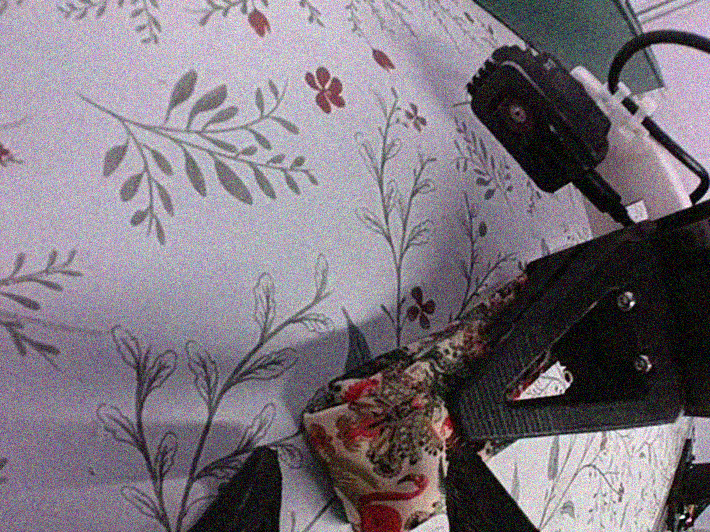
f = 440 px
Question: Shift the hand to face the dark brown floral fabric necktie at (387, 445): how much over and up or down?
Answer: Right 0.005 metres, then up 0.002 metres.

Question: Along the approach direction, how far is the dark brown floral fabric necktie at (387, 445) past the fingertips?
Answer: 0.005 metres.

